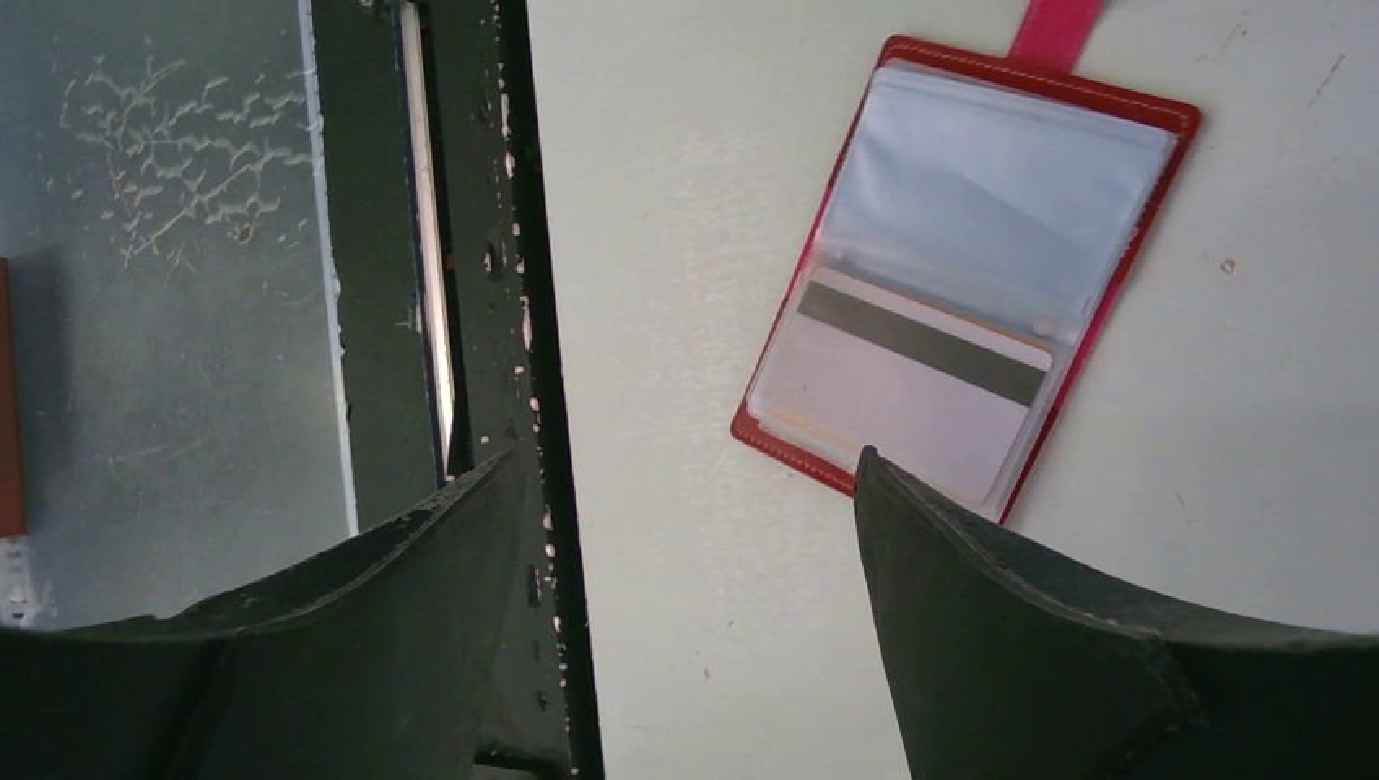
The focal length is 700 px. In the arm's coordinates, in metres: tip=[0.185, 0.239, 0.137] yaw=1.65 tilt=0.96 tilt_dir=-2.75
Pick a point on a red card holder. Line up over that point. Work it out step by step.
Red card holder: at (1031, 80)
Going straight down, the gripper lands at: (825, 435)
Error right in the image ≈ 0.072 m
Error up in the image ≈ 0.121 m
Image right, in the arm's axes = (cos(yaw), sin(yaw)) = (cos(1.65), sin(1.65)) = (-0.079, 0.997)
Image up, in the arm's axes = (-sin(yaw), cos(yaw)) = (-0.997, -0.079)
Move = error right × image right + error up × image up = 0.072 × (-0.079, 0.997) + 0.121 × (-0.997, -0.079) = (-0.126, 0.062) m
Target = tip + move = (0.185, 0.239) + (-0.126, 0.062) = (0.059, 0.301) m
Distance to move = √((-0.126)² + 0.062²) = 0.140 m
Lined up before moving (within 0.02 m)? 0.140 ≥ 0.02, so no
